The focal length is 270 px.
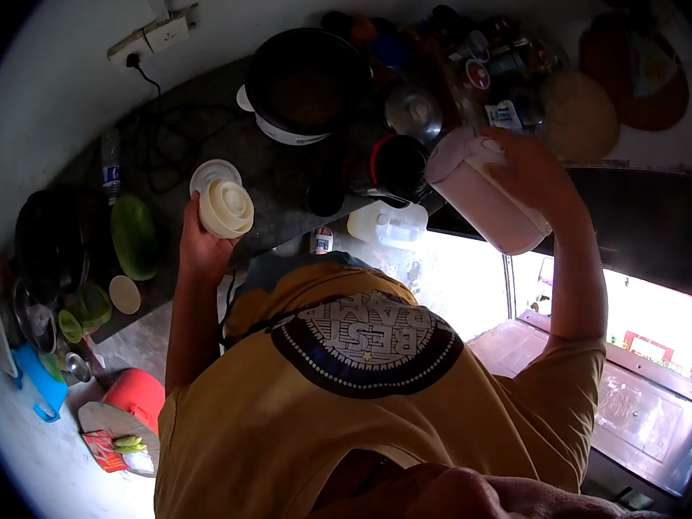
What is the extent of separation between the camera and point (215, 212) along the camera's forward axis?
31.3cm

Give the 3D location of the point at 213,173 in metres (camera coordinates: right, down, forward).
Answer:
(-0.364, -0.231, 0.637)

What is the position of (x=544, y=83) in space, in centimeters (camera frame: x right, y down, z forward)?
(91.1, -81.5, 76.2)

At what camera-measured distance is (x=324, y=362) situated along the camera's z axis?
8.50 inches

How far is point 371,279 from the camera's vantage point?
1.309 ft

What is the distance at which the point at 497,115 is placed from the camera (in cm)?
78.0

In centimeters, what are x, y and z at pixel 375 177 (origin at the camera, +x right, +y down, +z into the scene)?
(6.3, -17.5, 54.8)

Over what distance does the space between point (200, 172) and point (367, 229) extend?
0.70 m

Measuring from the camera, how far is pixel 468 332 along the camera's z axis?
6.099 ft

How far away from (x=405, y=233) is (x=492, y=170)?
84.8 centimetres

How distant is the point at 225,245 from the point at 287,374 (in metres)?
0.27

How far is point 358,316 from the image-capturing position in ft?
0.81

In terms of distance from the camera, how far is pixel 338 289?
37.4cm

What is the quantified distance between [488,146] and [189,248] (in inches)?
16.44

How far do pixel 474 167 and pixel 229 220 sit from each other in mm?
343

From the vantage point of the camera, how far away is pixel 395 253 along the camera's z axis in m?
1.51

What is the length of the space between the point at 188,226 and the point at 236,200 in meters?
0.08

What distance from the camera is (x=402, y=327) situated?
9.78 inches
